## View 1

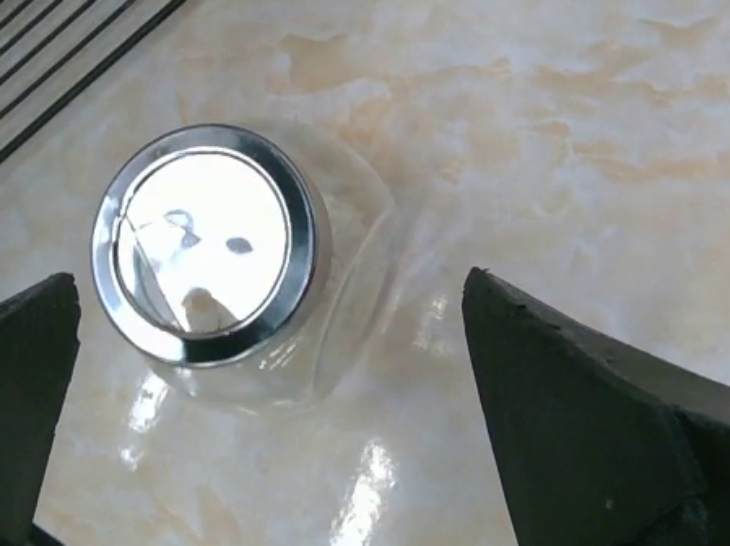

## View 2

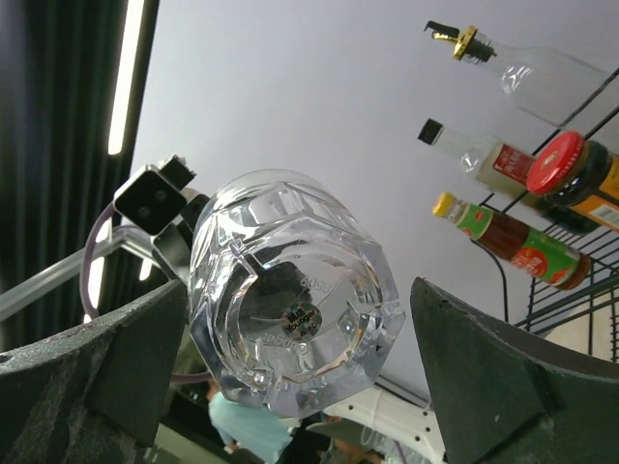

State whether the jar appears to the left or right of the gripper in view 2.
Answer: right
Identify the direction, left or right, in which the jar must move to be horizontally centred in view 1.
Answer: right
